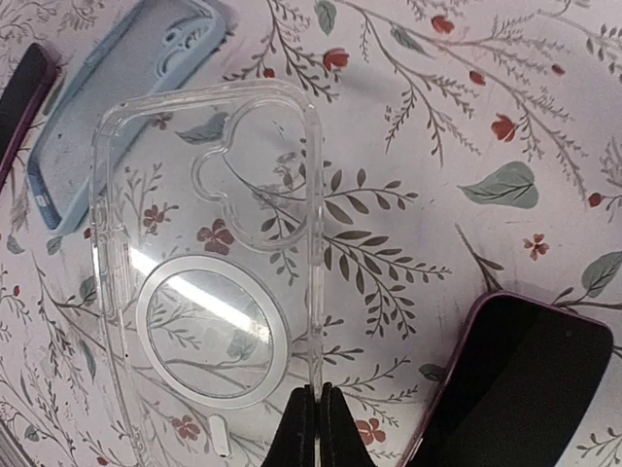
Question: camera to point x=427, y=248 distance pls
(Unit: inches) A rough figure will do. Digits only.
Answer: 5

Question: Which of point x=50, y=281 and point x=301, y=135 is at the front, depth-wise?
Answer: point x=301, y=135

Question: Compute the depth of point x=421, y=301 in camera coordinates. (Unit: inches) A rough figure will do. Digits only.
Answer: 5

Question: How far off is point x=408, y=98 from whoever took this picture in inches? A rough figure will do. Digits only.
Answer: 5

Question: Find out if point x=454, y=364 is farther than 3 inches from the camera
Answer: yes

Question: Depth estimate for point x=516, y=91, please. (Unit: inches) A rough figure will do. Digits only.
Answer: 5

